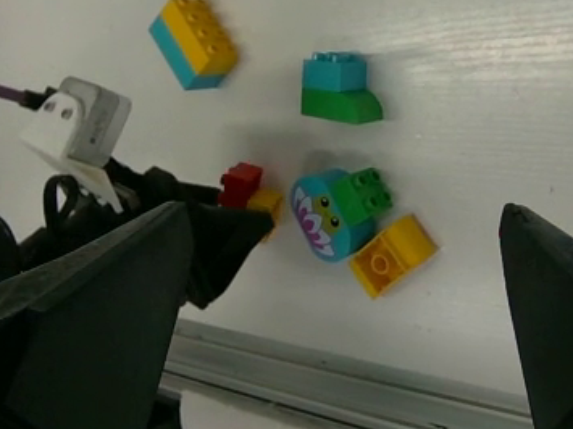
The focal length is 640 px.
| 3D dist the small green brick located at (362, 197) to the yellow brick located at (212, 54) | 165 millimeters |
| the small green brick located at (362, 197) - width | 34 millimeters |
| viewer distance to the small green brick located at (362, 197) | 421 millimeters |
